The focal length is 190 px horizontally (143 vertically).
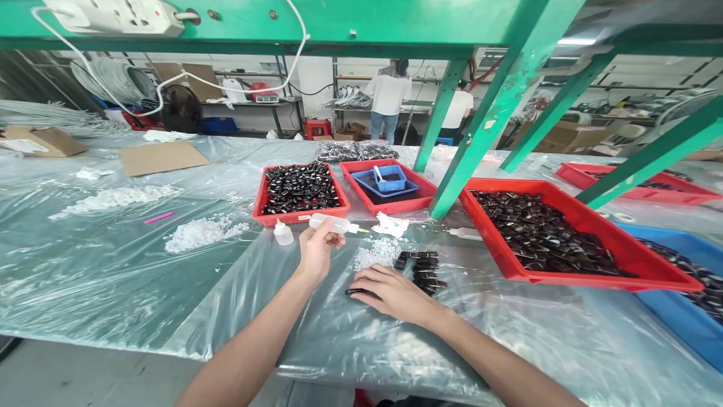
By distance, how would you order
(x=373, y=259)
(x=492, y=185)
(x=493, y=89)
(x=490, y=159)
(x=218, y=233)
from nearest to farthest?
(x=493, y=89) → (x=373, y=259) → (x=218, y=233) → (x=492, y=185) → (x=490, y=159)

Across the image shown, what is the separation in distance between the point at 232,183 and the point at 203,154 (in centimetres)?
45.8

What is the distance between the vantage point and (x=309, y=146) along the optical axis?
1096mm

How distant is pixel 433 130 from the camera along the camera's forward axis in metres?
0.65

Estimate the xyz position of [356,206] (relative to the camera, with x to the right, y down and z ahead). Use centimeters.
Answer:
(-1.6, 1.6, 59.9)

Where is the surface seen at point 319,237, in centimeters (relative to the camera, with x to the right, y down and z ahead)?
(-6.6, 7.1, 29.0)

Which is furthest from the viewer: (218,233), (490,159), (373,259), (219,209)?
(490,159)

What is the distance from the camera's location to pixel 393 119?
2457 millimetres

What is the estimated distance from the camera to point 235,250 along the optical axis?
0.42 meters

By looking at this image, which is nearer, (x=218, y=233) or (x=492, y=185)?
(x=218, y=233)

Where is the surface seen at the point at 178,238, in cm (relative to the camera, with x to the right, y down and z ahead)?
(-45.4, 11.5, 44.4)

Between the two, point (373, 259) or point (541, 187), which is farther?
point (541, 187)

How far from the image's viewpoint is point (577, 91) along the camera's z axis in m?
0.57

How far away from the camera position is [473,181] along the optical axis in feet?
2.04

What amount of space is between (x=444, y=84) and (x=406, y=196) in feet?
1.44

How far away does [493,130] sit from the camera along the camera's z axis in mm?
346

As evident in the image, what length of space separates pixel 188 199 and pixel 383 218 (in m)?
0.64

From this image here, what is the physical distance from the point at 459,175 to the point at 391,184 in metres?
0.24

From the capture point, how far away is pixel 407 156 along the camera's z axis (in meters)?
0.98

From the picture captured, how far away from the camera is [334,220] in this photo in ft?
1.04

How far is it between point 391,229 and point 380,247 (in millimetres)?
69

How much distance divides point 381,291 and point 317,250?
13.1cm

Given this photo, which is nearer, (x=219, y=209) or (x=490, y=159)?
(x=219, y=209)
